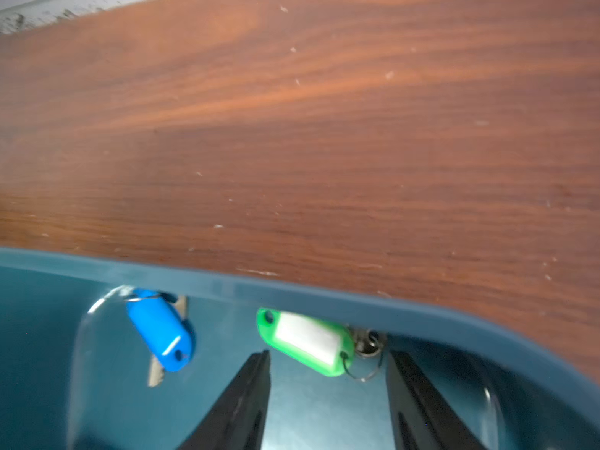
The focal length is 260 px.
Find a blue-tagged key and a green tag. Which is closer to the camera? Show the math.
Blue-tagged key: pixel (154, 317), depth ≈ 13.9 cm
Green tag: pixel (314, 340), depth ≈ 10.9 cm
Comparison: 10.9 < 13.9
Closer: green tag
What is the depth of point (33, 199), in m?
0.192
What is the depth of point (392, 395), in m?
0.087
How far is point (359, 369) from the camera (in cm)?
11.4
